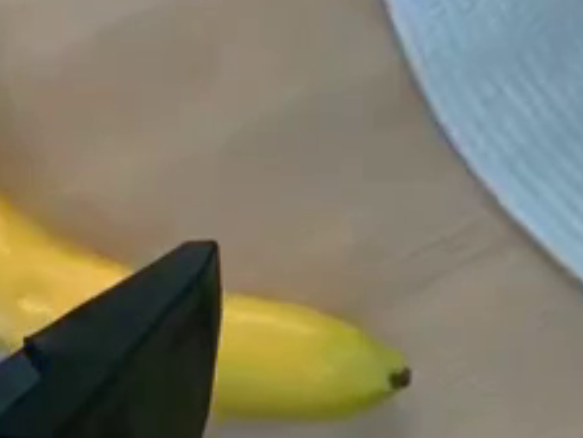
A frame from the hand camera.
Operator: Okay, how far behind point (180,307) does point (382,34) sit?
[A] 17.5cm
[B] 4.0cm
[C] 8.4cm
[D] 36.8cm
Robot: A
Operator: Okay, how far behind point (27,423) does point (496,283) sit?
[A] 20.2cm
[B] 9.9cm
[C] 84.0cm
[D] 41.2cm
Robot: A
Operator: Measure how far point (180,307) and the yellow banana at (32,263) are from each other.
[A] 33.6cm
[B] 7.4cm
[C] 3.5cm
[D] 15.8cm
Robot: D
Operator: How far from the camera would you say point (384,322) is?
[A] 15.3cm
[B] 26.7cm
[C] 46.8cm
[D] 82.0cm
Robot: B
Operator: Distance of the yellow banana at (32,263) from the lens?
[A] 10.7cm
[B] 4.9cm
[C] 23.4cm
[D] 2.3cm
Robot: C
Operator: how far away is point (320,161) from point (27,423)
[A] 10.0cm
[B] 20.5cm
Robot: B
